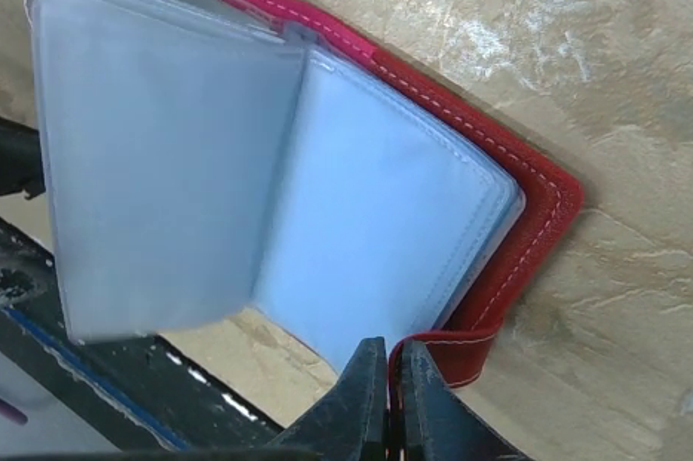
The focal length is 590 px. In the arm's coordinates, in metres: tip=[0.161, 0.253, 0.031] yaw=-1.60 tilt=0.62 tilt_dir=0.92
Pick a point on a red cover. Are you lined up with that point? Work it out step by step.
Red cover: at (457, 347)
Spot straight below the gripper: (434, 313)
Error right in the image ≈ 0.014 m
Error up in the image ≈ 0.003 m
Image right, in the arm's axes = (cos(yaw), sin(yaw)) = (cos(-1.60), sin(-1.60)) = (-0.029, -1.000)
Image up, in the arm's axes = (-sin(yaw), cos(yaw)) = (1.000, -0.029)
Move = error right × image right + error up × image up = 0.014 × (-0.029, -1.000) + 0.003 × (1.000, -0.029) = (0.003, -0.014) m
Target = tip + move = (0.161, 0.253) + (0.003, -0.014) = (0.164, 0.239) m
Length of the move = √(0.003² + (-0.014)²) = 0.014 m
Lined up (within 0.02 m)? 0.014 < 0.02, so yes
